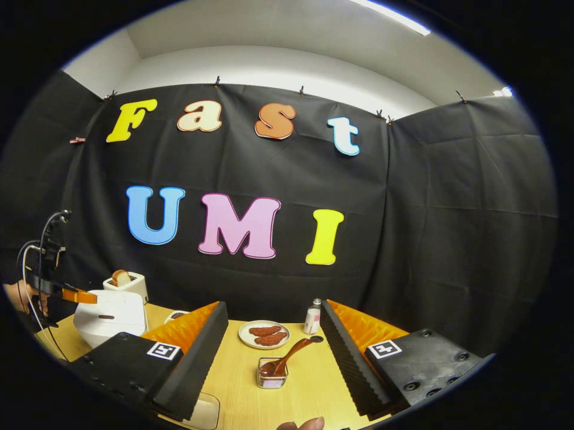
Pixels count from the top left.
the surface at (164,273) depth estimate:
771 mm.
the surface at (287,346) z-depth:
554 mm.
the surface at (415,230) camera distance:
853 mm.
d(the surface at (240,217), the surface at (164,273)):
515 mm.
